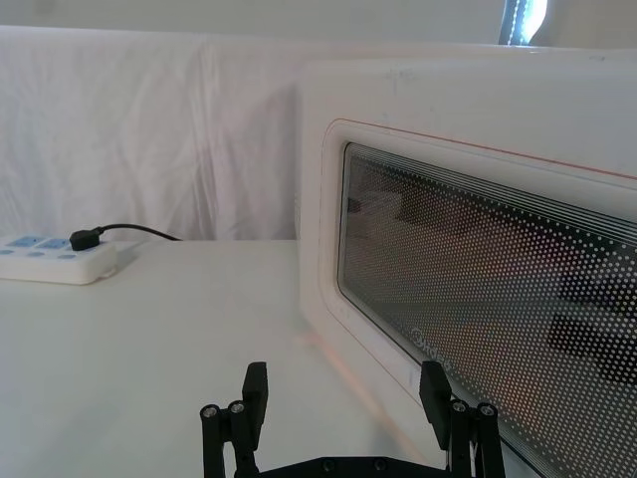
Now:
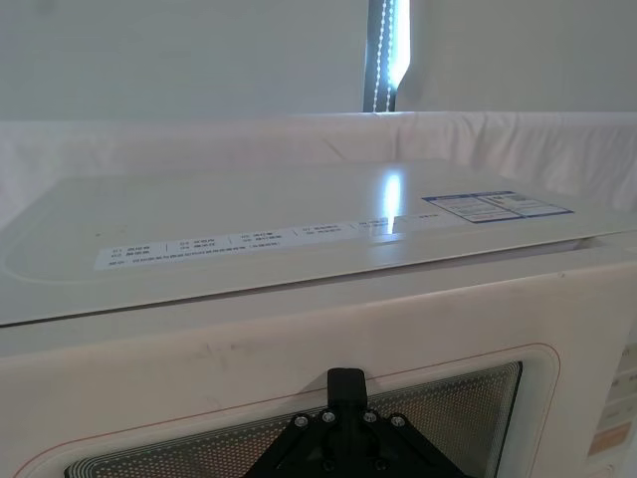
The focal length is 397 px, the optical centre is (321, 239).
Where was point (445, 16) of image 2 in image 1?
out of view
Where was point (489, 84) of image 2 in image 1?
[622, 37]
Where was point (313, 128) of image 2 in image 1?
[463, 53]
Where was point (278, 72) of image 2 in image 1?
[428, 23]
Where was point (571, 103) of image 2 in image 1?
out of view
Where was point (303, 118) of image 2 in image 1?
[456, 45]
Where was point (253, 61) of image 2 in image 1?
[409, 13]
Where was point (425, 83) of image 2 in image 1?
[557, 36]
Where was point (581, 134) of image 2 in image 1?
out of view
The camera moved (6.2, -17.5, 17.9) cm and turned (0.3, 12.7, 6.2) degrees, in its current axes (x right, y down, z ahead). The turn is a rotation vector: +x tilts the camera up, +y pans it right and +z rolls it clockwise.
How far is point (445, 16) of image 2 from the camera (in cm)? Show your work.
Match in image 1: out of view, so can't triangulate
Estimated depth ~ 70.9 cm
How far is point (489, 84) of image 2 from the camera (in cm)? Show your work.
Match in image 1: (622, 37)
Lens distortion: small
With the camera's turn undone = (622, 37) rotated by (-0.3, -12.7, -6.2) degrees = (482, 40)
Shift in y = 40 - 84 = -44 px
Pixels from centre = 40 - 239 = -199 px
Depth = (focal length * move down - pixels from centre * move ahead) / shift = (397 * (-17.5) - (-199) * 17.9) / (-44) = (-6947.5 - (-3562.1)) / (-44) = -3385.4 / (-44) = 76.9 cm
